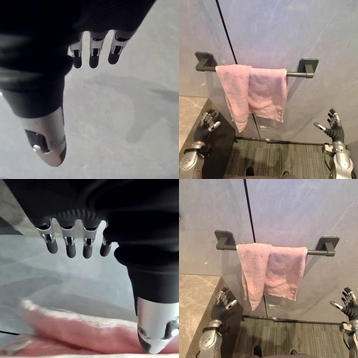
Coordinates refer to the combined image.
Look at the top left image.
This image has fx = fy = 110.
In this picture, how far from the camera is point (140, 77), in cm? Reply in plain English. From the lens, point (140, 77) is about 24.3 cm away.
Please compute the straight-line distance between point (121, 91) and the wall at pixel (135, 119). Give it in cm. Reply in plain English. The vector from point (121, 91) to the wall at pixel (135, 119) has a length of 5.9 cm.
From where the camera stands, is the wall at pixel (135, 119) or point (32, 163) closer? Reply in plain English. From the camera's viewpoint, the closer of the wall at pixel (135, 119) and point (32, 163) is point (32, 163).
At what distance from the camera does point (1, 79) appear, in cm? Reply in plain English. Point (1, 79) sits 4.5 cm from the camera.
Point (121, 91) closer than point (91, 20)? True or false? false
Compute the depth of point (63, 145) in camera coordinates. Give it in cm. Reply in plain English. Point (63, 145) appears at a camera distance of 7.8 cm.
the depth at point (114, 140), in cm? Reply in plain English. The range from the camera to point (114, 140) is 20.7 cm.
